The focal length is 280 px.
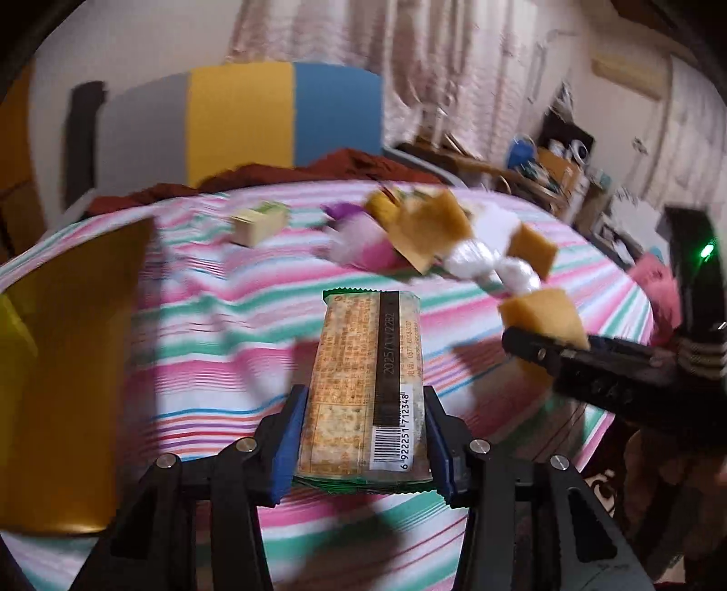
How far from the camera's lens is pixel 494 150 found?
134.5 cm

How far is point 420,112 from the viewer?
1.079m

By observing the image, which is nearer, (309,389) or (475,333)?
(309,389)

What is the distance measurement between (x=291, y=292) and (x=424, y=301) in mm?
115

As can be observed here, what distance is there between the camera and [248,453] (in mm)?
70

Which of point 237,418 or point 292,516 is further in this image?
point 237,418

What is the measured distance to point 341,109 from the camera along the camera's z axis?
32.78 inches

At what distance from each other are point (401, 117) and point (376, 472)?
1436 millimetres

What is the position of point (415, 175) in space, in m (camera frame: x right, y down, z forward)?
(0.156, -0.413, 0.728)

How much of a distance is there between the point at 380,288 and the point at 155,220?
0.231 meters

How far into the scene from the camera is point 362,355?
0.390 feet

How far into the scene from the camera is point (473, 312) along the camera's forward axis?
0.243 metres

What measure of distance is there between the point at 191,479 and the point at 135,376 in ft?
0.278

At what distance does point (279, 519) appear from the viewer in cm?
10.4

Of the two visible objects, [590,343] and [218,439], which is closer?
[218,439]

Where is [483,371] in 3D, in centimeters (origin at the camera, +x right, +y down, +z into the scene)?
(9.1, 4.0, 19.2)

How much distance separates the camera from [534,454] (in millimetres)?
143

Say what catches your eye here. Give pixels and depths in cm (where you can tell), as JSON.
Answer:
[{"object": "cracker packet", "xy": [364, 378], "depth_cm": 11.1}, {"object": "yellow container", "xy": [68, 387]}, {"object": "sponge", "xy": [543, 314], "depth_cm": 14.8}]
